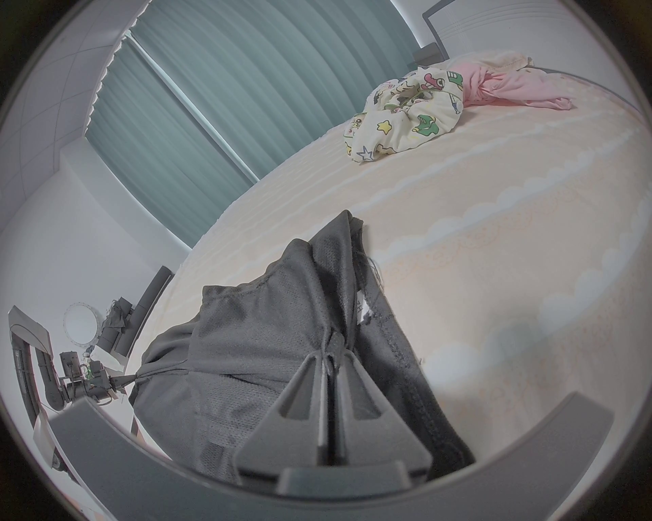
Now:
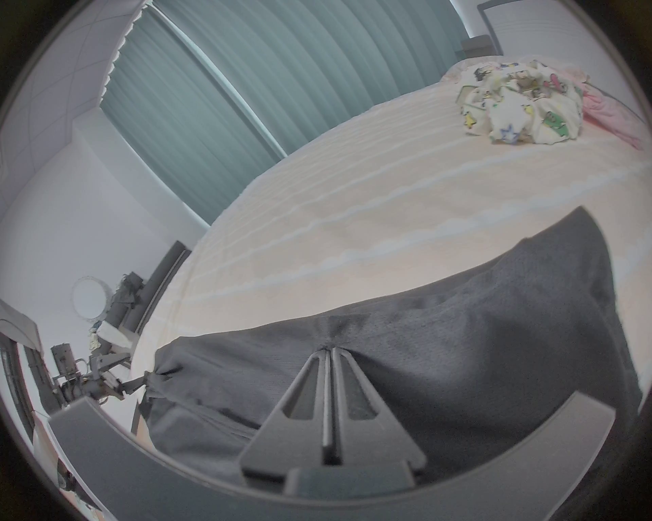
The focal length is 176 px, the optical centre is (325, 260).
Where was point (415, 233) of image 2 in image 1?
[276, 247]
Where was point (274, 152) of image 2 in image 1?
[248, 178]
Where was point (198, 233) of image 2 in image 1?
[181, 256]
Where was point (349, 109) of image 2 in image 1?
[312, 133]
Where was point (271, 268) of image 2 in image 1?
[216, 279]
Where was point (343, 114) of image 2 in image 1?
[307, 138]
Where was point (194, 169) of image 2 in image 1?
[175, 197]
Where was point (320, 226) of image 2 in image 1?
[244, 248]
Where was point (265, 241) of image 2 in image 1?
[218, 261]
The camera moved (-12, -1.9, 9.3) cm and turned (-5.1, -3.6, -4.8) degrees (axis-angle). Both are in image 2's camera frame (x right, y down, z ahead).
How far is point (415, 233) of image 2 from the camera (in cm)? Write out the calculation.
Match in image 1: (276, 247)
Lens distortion: small
Corrected for the turn = (276, 247) rotated by (5.1, 3.6, 4.8) degrees = (289, 228)
Shift in x = 289 − 415 = -126 px
Pixels from centre = 289 − 325 = -36 px
Depth = (focal length × move right − pixels from centre × move ahead) ÷ shift = (176 × (-12) − (-36) × 9.3) ÷ (-126) = (-2112 − (-334.8)) ÷ (-126) = -1777.2 ÷ (-126) = 14.1 cm
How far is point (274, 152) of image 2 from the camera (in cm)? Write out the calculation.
Match in image 1: (248, 178)
Lens distortion: too large to triangulate
Estimated depth ≈ 137.1 cm
